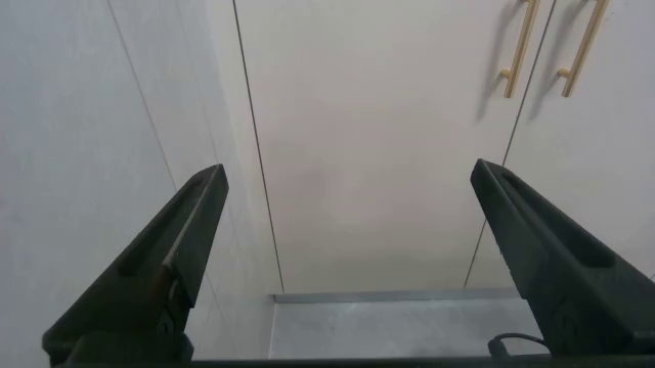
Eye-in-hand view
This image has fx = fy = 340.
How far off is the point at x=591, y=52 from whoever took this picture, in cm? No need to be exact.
Roughly 45 centimetres from the viewpoint.
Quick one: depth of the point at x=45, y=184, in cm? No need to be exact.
It's roughly 16 centimetres from the lens.
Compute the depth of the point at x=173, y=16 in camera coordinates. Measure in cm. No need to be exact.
The point at x=173, y=16 sits about 29 centimetres away.
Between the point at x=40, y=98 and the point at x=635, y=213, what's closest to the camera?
The point at x=40, y=98 is nearer.
